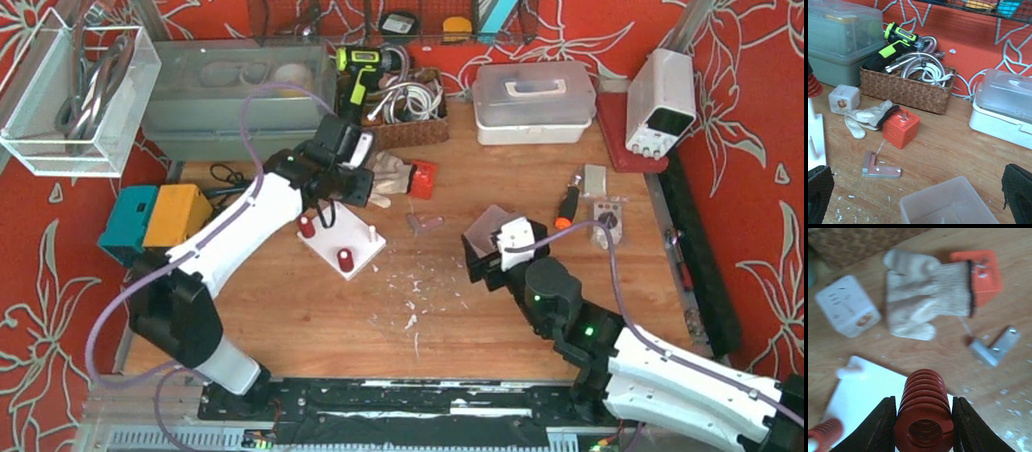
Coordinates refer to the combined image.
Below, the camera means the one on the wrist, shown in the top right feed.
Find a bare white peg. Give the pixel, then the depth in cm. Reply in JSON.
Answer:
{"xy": [809, 106], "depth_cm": 38.2}

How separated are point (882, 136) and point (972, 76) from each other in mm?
371

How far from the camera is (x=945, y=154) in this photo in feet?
1.33

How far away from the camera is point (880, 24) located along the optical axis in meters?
0.57

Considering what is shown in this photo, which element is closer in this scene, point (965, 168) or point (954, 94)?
point (965, 168)

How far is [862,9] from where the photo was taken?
19.91 inches

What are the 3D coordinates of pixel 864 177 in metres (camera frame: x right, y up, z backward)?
(-0.102, -0.120, -0.330)

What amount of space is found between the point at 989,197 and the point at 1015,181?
296 millimetres

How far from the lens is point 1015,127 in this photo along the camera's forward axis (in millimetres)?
436

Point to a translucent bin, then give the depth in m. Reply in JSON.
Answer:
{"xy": [947, 203], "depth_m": 0.299}

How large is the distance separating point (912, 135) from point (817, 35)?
1.202 feet

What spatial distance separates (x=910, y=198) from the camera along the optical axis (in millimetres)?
239

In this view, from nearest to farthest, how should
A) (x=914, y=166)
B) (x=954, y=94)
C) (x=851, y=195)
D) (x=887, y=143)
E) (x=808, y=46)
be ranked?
(x=851, y=195), (x=914, y=166), (x=887, y=143), (x=808, y=46), (x=954, y=94)

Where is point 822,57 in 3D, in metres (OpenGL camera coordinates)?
(-0.267, 0.147, -0.484)

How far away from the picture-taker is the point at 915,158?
0.38 m

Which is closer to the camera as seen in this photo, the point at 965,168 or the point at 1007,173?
the point at 1007,173

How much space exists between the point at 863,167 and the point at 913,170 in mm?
98

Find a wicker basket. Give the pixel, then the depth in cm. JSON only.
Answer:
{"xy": [908, 86], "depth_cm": 48.3}

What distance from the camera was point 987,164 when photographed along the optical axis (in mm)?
401

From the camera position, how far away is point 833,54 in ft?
1.54
